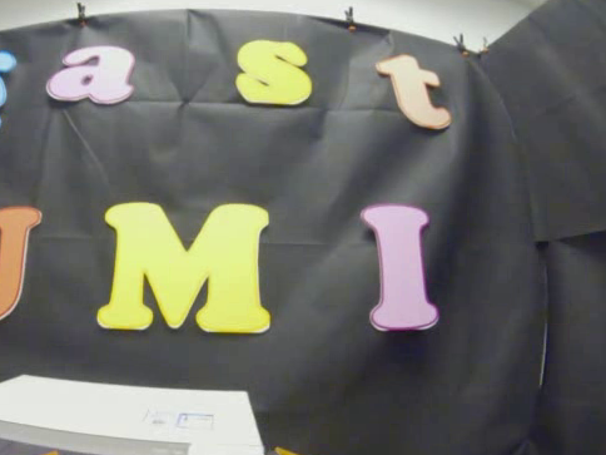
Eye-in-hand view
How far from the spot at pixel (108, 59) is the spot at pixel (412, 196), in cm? About 84.4 cm.
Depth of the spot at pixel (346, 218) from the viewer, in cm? Approximately 90.1 cm.
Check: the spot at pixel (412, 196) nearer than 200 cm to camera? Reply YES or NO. YES
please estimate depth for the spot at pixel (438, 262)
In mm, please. Depth: 916 mm.
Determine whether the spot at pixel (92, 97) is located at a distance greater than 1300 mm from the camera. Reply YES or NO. NO
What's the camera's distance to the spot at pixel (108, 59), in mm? It's roughly 897 mm from the lens.
